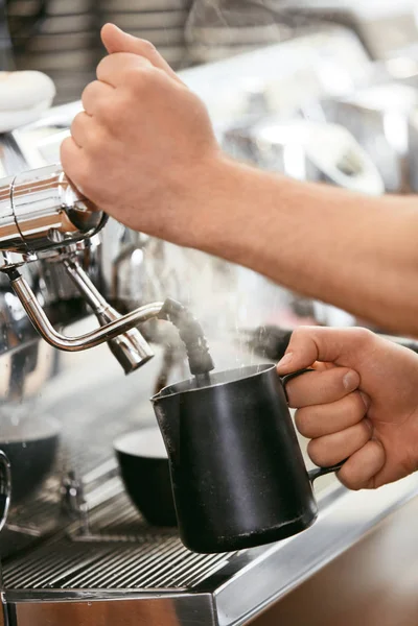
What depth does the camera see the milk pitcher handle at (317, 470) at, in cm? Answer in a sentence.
Measured from the camera, the milk pitcher handle at (317, 470) is 84.4 centimeters away.
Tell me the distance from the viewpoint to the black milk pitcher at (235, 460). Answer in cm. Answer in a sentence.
Measured from the camera, the black milk pitcher at (235, 460) is 78.1 centimeters away.
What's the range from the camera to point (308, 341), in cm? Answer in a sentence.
Relative to the camera, point (308, 341) sits at a depth of 90.0 centimeters.
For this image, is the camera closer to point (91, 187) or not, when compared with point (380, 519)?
yes
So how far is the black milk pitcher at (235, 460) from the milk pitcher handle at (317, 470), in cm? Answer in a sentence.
Taking depth into account, the black milk pitcher at (235, 460) and the milk pitcher handle at (317, 470) are 8.2 centimeters apart.
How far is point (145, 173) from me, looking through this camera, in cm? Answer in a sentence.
Seen from the camera, point (145, 173) lies at a depth of 71.9 centimeters.
